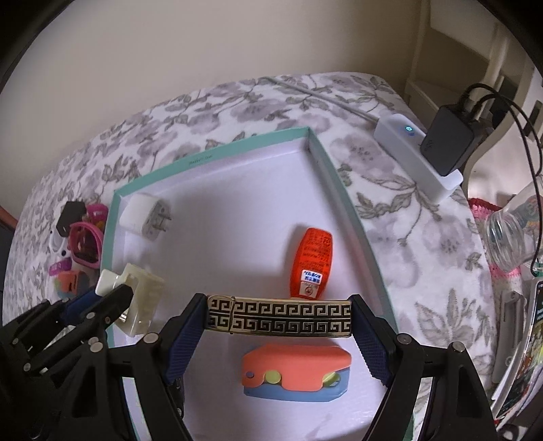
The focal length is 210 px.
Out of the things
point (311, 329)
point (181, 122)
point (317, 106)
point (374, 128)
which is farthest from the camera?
point (181, 122)

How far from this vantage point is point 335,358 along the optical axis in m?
0.112

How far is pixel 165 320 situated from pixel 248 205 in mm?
128

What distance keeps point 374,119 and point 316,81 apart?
14.0 cm

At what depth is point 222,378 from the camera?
0.131 meters

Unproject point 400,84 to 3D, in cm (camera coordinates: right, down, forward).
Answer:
(28.3, -35.1, 31.2)

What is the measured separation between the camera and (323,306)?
100mm

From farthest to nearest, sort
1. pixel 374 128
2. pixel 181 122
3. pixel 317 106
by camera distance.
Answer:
pixel 181 122 > pixel 317 106 > pixel 374 128

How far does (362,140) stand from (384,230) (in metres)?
0.119

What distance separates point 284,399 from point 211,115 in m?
0.344

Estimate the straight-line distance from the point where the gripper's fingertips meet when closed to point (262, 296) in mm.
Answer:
29

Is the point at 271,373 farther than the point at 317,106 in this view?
No

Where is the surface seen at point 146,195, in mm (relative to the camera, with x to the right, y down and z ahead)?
(-129, -44, 178)

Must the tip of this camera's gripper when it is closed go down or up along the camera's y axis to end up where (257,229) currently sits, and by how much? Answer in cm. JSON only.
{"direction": "up", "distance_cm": 4.5}

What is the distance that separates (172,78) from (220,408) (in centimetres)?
51.4

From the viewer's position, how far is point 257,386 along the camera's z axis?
4.32 inches

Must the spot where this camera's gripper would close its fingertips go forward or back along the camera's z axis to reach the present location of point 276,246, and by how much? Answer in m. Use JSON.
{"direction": "forward", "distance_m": 0.040}

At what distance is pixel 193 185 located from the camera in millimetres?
206

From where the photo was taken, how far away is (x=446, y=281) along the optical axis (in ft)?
0.461

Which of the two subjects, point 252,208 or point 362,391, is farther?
point 252,208

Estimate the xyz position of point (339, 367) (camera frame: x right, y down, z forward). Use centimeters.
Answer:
(4.0, 8.1, 10.9)

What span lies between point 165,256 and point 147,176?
92 millimetres

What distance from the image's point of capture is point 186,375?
5.22 inches

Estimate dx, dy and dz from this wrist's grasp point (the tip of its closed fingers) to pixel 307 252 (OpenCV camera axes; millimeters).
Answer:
(21, -27, 14)

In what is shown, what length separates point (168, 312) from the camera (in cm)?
15.6

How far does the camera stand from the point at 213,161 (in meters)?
0.200

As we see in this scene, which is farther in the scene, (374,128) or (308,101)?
(308,101)
